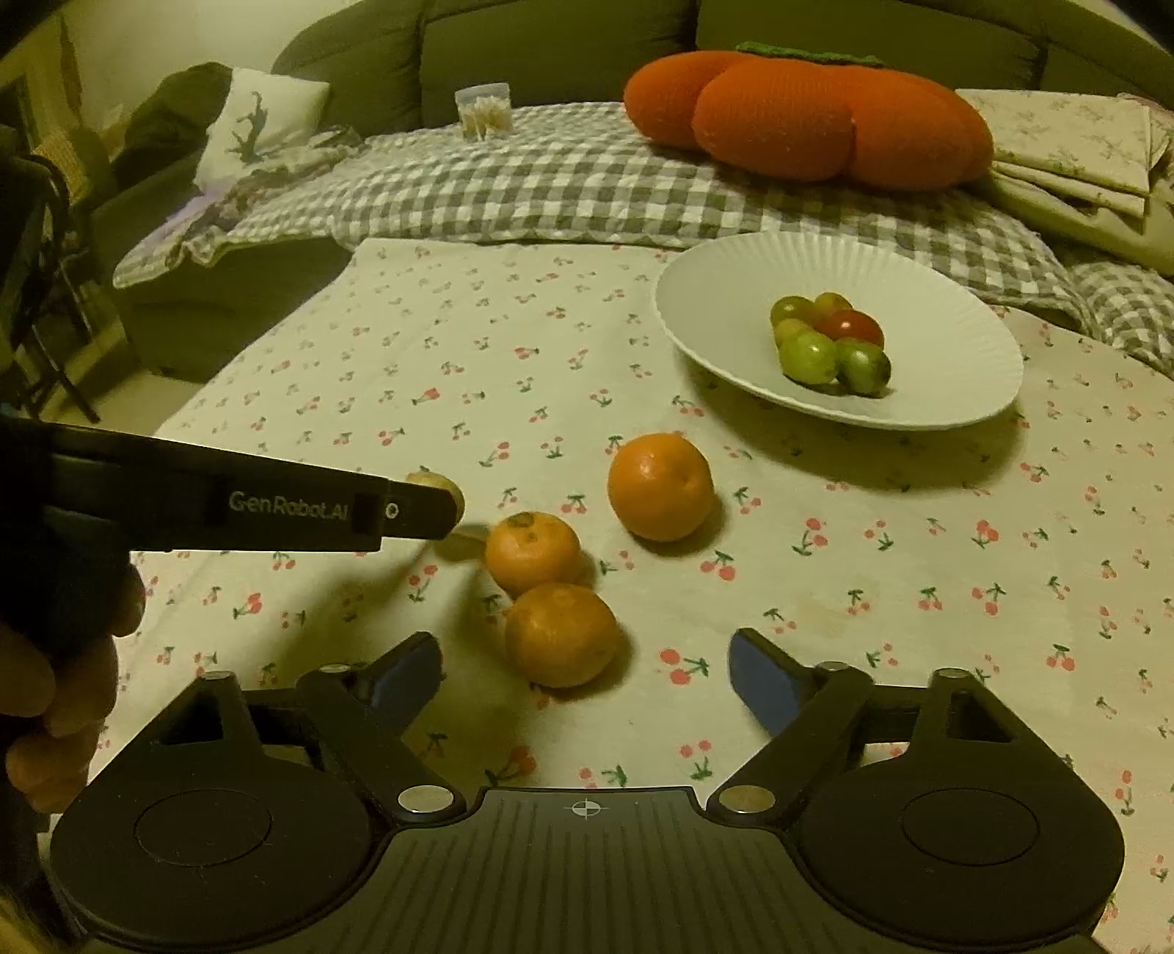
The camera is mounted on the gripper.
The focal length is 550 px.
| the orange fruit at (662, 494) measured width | 4.0 cm |
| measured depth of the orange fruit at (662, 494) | 20.1 cm |
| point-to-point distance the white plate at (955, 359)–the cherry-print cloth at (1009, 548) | 12.2 cm |
